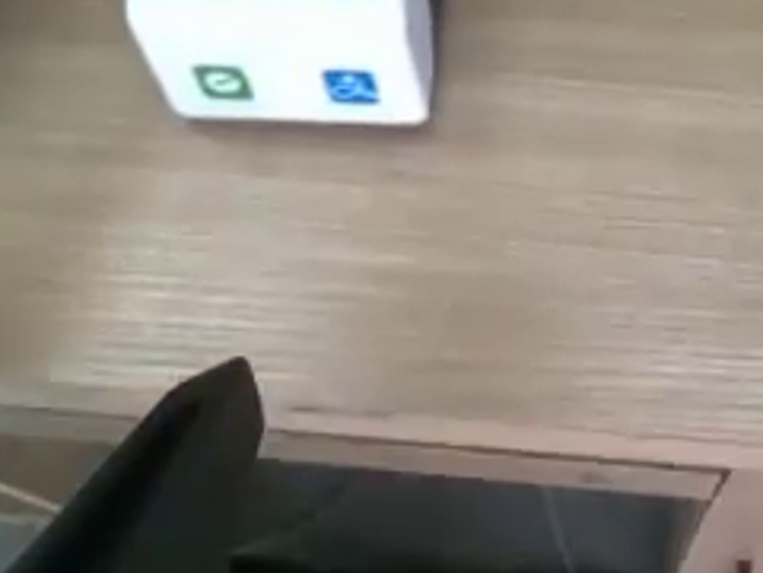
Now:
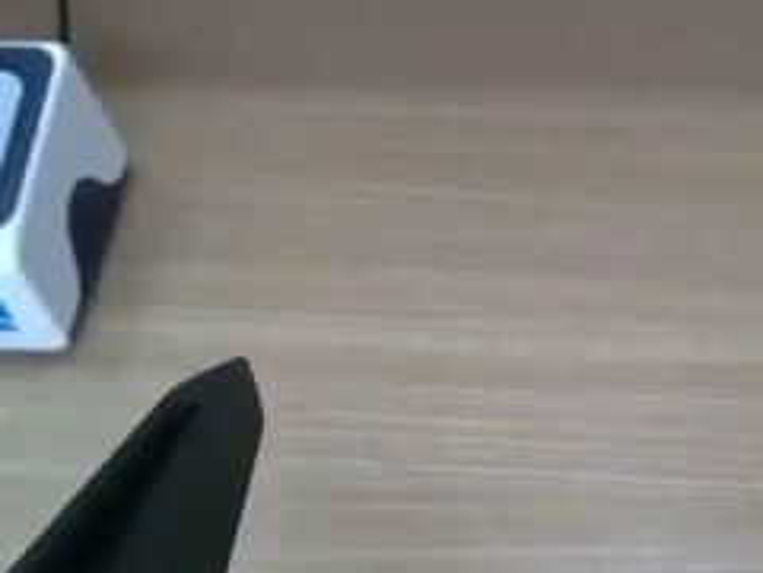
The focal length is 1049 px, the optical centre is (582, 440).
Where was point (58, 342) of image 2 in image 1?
[419, 116]
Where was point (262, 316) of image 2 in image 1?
[623, 89]
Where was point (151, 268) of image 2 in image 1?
[501, 27]
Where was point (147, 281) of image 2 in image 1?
[498, 42]
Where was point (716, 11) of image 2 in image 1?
out of view
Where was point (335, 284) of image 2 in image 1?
[710, 53]
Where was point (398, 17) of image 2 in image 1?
out of view
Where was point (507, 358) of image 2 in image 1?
out of view
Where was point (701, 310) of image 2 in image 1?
out of view
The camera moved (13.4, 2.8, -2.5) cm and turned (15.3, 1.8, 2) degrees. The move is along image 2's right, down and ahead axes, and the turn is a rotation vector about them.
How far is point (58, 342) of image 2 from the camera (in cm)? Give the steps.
Match in image 1: (419, 116)
Lens distortion: small
Without the rotation = (419, 116) rotated by (-15.3, -1.8, -2) degrees = (387, 411)
Parallax in x = 387 − 58 = 329 px
Pixels from centre = 387 − 582 = -195 px
Depth = (focal length × move right − pixels from centre × move ahead) / parallax = (1049 × 13.4 − (-195) × (-2.5)) / 329 = (14056.6 − 487.5) / 329 = 13569.1 / 329 = 41.2 cm
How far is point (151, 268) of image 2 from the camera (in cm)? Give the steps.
Match in image 1: (501, 27)
Lens distortion: small
Without the rotation = (501, 27) rotated by (-15.3, -1.8, -2) degrees = (465, 329)
Parallax in x = 465 − 151 = 314 px
Pixels from centre = 465 − 582 = -117 px
Depth = (focal length × move right − pixels from centre × move ahead) / parallax = (1049 × 13.4 − (-117) × (-2.5)) / 314 = (14056.6 − 292.5) / 314 = 13764.1 / 314 = 43.8 cm
